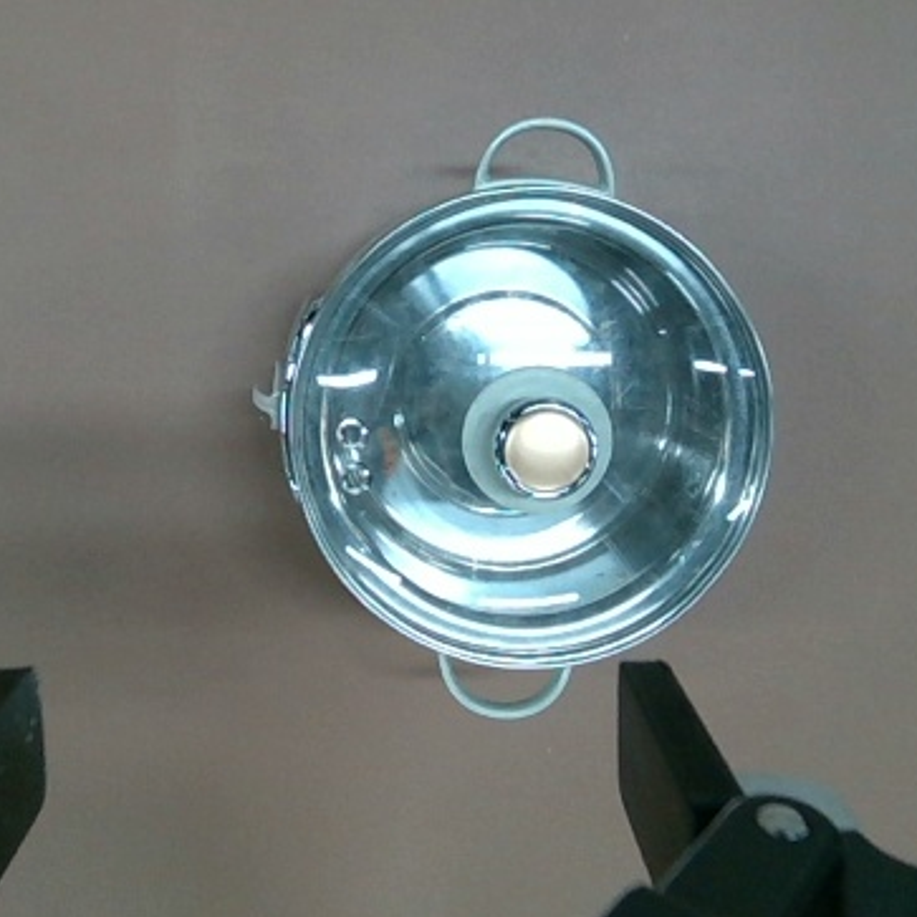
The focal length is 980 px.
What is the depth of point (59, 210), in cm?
60.7
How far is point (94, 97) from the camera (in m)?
0.603
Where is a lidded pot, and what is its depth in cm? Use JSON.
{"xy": [529, 435], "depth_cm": 42.9}
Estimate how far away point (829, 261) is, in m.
0.612
